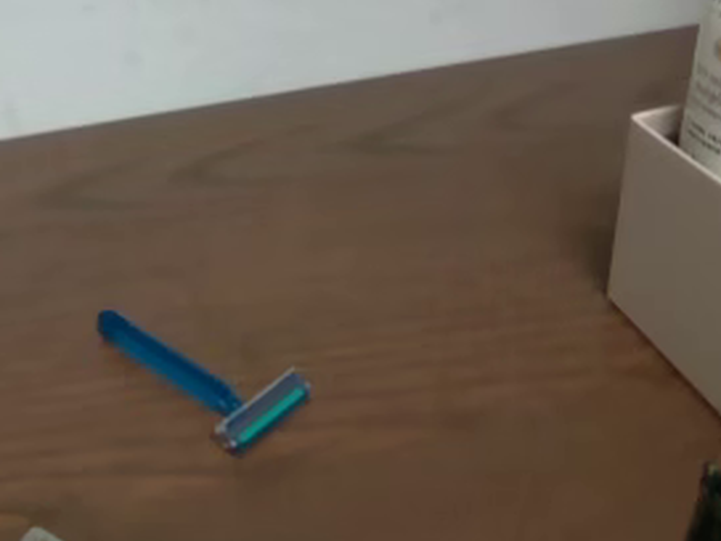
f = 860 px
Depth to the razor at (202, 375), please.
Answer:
358 mm or so.
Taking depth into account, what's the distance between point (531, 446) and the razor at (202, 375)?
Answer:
About 133 mm.
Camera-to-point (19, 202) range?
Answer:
Estimated at 499 mm.
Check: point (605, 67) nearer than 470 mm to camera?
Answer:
no
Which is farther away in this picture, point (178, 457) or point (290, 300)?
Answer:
That would be point (290, 300).
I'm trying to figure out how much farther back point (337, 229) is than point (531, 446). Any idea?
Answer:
Point (337, 229) is 128 mm farther back.
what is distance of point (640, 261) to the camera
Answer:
Estimated at 370 mm.
